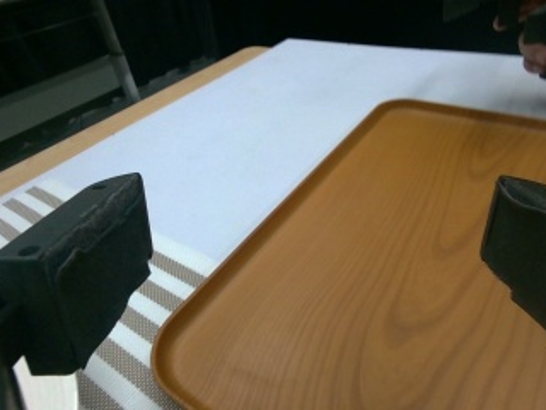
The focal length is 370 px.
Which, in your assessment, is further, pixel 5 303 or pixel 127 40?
pixel 127 40

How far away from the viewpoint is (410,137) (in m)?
0.377

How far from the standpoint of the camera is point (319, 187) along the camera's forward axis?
329 mm

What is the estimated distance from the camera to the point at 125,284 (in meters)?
0.079

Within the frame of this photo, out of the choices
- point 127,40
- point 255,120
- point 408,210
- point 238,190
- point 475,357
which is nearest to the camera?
point 475,357

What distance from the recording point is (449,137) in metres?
0.368

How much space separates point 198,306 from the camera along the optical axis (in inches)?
9.41

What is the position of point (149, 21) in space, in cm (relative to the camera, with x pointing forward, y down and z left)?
(207.4, -101.6, 68.3)

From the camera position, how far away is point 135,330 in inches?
9.47

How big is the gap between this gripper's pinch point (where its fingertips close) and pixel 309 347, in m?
0.129

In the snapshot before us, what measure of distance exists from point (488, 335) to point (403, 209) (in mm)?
115

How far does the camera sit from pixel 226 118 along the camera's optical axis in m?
0.474

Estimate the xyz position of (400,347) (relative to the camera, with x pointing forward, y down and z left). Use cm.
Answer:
(20.5, 8.0, -7.2)

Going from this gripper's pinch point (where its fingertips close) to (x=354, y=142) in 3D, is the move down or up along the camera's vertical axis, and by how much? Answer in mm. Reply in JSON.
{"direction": "up", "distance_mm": 66}

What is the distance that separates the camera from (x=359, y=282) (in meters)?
0.243

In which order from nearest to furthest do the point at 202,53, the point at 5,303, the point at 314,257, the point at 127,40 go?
the point at 5,303 → the point at 314,257 → the point at 127,40 → the point at 202,53

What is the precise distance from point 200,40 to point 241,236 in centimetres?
237.4

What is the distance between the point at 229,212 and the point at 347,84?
0.986 ft

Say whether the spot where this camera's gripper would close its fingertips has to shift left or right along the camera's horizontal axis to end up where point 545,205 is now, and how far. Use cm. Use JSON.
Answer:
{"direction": "right", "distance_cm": 4.0}

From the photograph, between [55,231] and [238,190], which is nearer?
[55,231]

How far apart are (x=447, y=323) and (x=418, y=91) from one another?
35.0 cm

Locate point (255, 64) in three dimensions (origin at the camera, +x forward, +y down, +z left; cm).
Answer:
(63.2, -24.0, 3.0)

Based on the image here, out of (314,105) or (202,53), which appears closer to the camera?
(314,105)

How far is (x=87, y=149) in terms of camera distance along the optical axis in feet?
1.486

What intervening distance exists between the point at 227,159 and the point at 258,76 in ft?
0.808

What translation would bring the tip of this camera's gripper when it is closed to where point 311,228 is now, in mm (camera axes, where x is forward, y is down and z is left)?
(179, 16, -15)

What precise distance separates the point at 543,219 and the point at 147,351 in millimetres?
221
